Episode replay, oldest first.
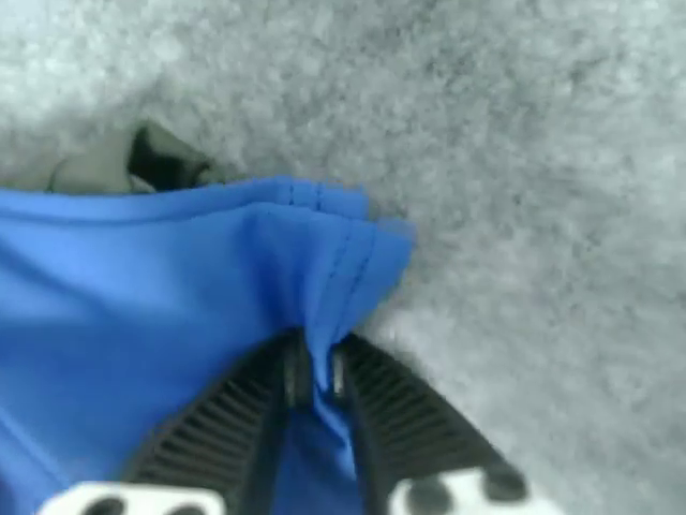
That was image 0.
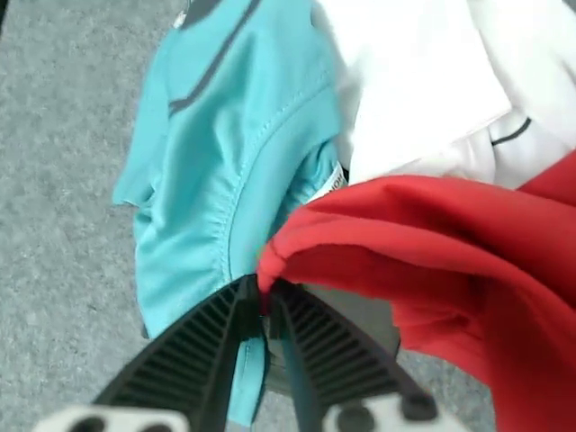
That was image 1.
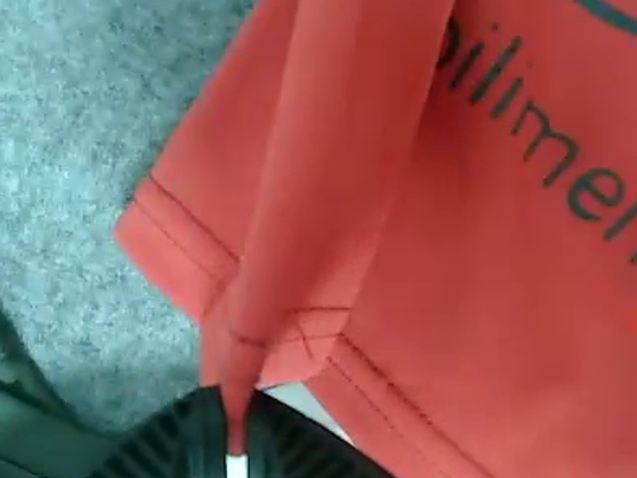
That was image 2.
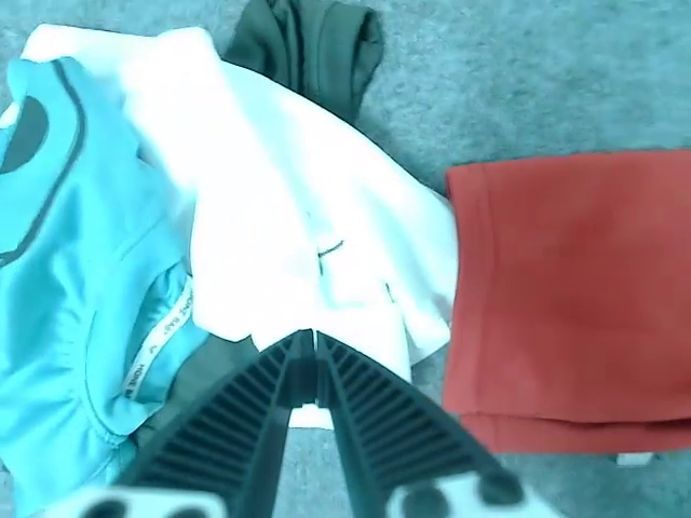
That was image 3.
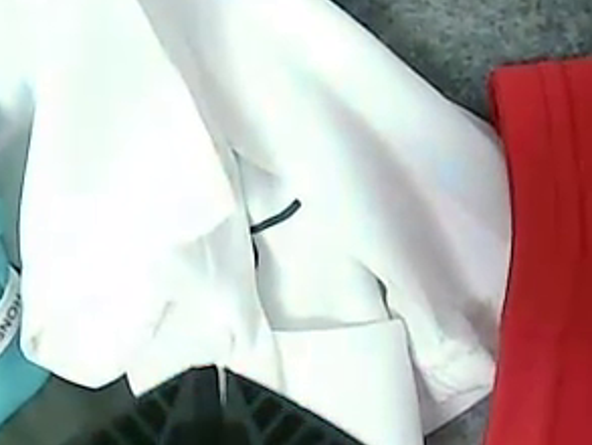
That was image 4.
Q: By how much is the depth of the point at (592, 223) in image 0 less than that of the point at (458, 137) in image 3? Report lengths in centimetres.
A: 15.4 cm
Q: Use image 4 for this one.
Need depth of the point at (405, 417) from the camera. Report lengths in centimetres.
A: 23.5 cm
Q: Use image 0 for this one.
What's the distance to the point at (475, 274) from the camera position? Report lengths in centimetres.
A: 11.9 cm
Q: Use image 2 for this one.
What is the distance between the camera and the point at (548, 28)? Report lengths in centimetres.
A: 15.3 cm
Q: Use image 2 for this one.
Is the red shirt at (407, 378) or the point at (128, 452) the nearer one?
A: the point at (128, 452)
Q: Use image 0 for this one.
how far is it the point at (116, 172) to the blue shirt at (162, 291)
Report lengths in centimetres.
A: 2.8 cm
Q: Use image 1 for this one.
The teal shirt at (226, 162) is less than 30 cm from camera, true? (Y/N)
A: Y
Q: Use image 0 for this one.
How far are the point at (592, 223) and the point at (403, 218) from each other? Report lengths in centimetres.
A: 4.4 cm
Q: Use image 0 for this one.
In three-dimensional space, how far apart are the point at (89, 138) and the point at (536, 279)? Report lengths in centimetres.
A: 11.2 cm
